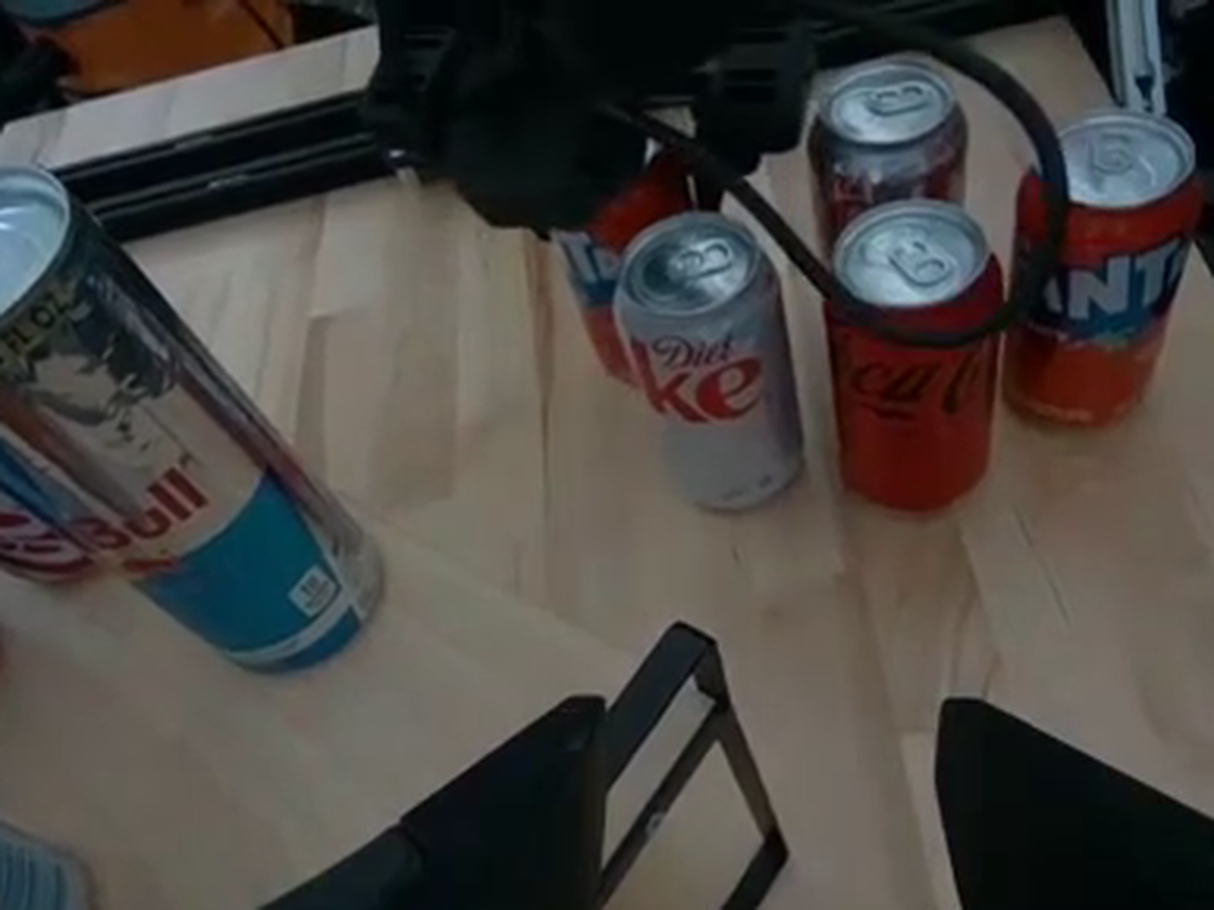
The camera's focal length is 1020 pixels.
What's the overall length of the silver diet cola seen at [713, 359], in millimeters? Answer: 127 millimeters
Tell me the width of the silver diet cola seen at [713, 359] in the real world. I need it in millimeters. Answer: 59 millimeters
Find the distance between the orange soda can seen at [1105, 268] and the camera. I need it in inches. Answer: 14.5 inches
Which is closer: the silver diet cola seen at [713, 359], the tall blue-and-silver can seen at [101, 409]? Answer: the tall blue-and-silver can
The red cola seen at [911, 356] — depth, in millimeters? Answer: 361 millimeters
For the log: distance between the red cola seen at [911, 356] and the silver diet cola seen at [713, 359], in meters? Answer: 0.072 meters
